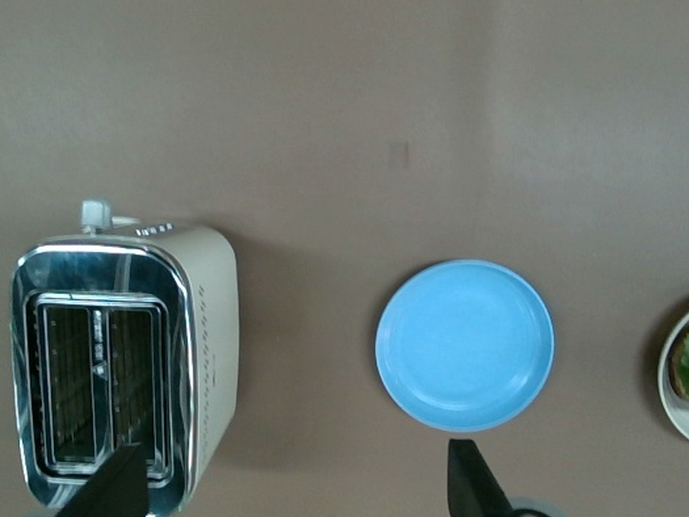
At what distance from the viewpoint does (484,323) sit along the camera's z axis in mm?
582

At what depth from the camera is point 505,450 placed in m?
0.612

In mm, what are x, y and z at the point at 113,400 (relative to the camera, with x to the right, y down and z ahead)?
(-194, 119, 419)

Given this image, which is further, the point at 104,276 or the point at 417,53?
the point at 417,53

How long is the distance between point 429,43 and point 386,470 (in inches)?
19.48

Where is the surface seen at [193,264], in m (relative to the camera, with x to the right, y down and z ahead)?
(-0.130, 0.005, 0.436)

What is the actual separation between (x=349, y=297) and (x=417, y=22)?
308 millimetres

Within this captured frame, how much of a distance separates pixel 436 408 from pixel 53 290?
419 millimetres

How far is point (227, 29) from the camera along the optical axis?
54.4 centimetres

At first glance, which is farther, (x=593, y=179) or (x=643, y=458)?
(x=643, y=458)

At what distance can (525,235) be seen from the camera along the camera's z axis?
1.885ft

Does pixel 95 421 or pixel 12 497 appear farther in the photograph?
pixel 12 497

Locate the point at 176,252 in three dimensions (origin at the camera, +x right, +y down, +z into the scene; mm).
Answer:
(-140, -5, 419)

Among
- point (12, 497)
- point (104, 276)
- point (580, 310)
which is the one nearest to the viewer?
point (104, 276)

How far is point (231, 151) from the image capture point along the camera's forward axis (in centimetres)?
56.4

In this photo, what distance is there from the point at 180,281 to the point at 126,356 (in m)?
0.098

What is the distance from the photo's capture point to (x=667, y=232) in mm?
573

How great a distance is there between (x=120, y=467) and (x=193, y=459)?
0.326 m

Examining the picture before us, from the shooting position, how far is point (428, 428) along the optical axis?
0.609 m

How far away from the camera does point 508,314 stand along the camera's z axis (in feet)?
1.898

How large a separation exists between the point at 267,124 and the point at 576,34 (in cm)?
34.5

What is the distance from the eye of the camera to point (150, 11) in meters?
0.542

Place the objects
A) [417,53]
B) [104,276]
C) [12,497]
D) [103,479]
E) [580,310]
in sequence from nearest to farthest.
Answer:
[103,479] < [104,276] < [417,53] < [580,310] < [12,497]
